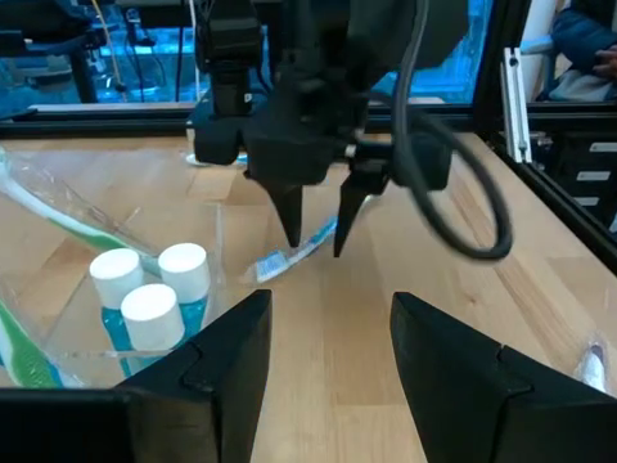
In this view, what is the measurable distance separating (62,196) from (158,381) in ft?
0.577

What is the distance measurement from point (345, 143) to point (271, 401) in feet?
0.517

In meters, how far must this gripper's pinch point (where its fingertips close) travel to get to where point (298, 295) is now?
0.207

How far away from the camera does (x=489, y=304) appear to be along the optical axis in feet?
1.008

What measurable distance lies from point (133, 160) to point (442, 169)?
41.3 centimetres

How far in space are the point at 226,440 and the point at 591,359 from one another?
0.267 metres

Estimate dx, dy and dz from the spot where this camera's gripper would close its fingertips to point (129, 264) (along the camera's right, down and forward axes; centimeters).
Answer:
(-8.8, -0.5, 7.8)

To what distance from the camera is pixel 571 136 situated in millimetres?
601

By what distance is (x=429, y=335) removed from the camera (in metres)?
0.083

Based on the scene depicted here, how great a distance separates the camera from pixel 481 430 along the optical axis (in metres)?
0.066

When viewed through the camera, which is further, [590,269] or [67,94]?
[67,94]

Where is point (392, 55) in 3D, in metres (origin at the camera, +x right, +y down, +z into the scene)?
(0.042, -0.088, 0.211)

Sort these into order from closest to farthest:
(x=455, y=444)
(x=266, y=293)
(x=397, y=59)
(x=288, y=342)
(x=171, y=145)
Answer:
(x=455, y=444) < (x=266, y=293) < (x=397, y=59) < (x=288, y=342) < (x=171, y=145)

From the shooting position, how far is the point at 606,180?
63.3 centimetres

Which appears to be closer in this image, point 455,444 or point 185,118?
point 455,444

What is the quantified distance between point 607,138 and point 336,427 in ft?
1.978

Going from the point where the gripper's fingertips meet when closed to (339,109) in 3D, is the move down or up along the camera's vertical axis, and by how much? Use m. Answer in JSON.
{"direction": "up", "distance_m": 0.092}

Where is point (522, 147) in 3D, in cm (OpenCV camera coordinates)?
(26.3, -10.4, 52.2)

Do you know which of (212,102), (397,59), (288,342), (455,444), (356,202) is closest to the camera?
(455,444)

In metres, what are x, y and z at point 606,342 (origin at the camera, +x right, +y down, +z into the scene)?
(0.194, 0.073, 0.276)

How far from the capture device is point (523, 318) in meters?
0.295

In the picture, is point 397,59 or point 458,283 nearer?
point 397,59

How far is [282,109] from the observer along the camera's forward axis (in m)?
0.251

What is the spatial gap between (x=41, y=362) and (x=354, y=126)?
0.207 meters

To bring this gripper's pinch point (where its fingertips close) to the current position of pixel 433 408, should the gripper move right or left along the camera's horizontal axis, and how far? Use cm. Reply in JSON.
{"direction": "right", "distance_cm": 1.9}

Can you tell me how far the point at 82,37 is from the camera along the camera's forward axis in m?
1.864

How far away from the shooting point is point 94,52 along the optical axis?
78.77 inches
